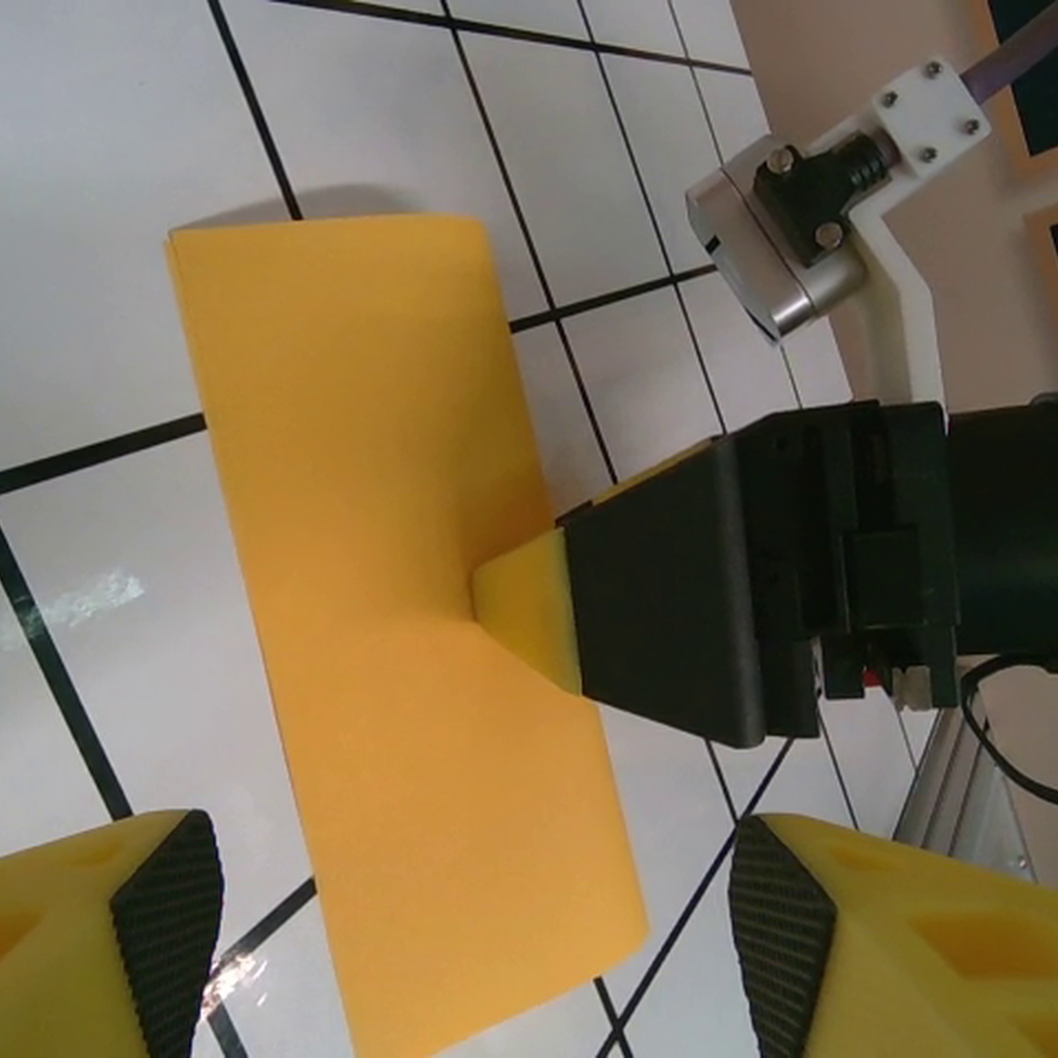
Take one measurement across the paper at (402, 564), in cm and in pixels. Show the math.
Actual size ≈ 20.1 cm
Edge pixels: (322, 221), (508, 1017)
Apparent size = √((508 − 322)² + (1017 − 221)²) = 817 px
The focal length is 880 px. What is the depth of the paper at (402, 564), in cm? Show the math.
Depth = focal length × actual size ÷ apparent size = 880 × 20.1 ÷ 817 = 21.6 cm
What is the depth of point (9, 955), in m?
0.065
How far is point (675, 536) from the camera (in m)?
0.164
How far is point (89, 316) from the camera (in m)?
0.172
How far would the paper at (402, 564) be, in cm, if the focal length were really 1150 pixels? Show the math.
Depth = focal length × actual size ÷ apparent size = 1150 × 20.1 ÷ 817 = 28.3 cm
